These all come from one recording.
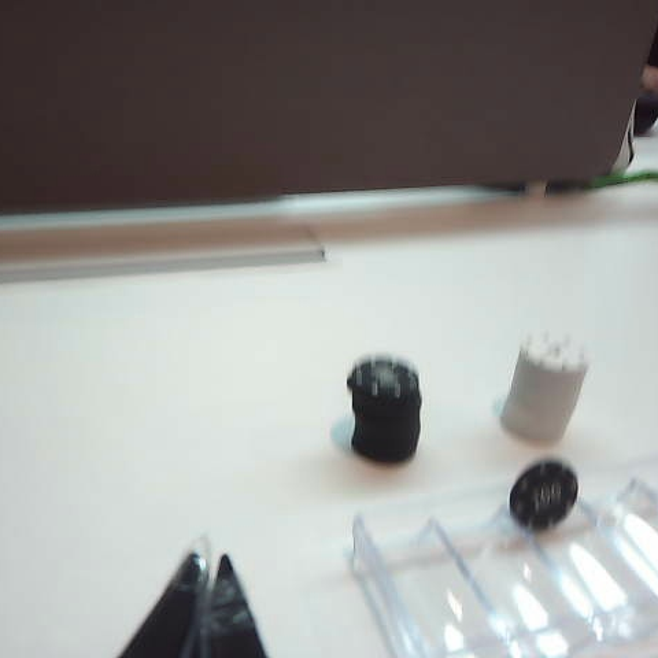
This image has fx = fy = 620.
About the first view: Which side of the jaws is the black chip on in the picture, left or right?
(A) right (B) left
A

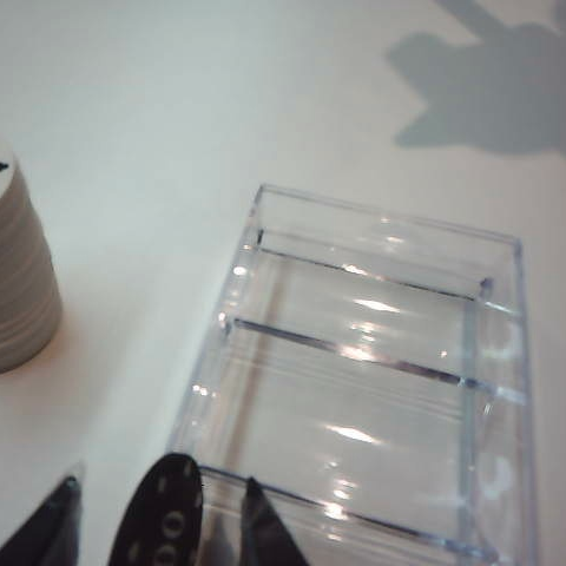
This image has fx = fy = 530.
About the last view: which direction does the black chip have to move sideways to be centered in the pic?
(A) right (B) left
A

